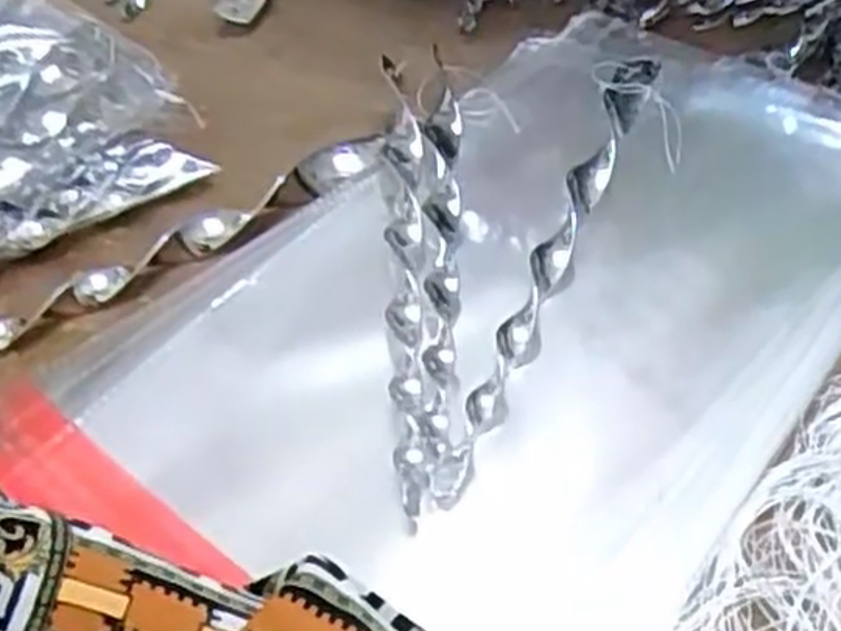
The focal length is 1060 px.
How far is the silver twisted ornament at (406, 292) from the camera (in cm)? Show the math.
Edge pixels: (397, 63), (413, 531)
True size ~ 20.7 cm
Size in the image = sqrt((413 - 397)**2 + (531 - 63)**2) = 468 px
Depth = focal length * true size / size in the image = 1060 * 20.7 / 468 = 46.9 cm
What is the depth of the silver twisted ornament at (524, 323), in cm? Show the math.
Edge pixels: (643, 60), (441, 508)
True size ~ 21.9 cm
Size in the image = sqrt((643 - 441)**2 + (508 - 60)**2) = 491 px
Depth = focal length * true size / size in the image = 1060 * 21.9 / 491 = 47.3 cm
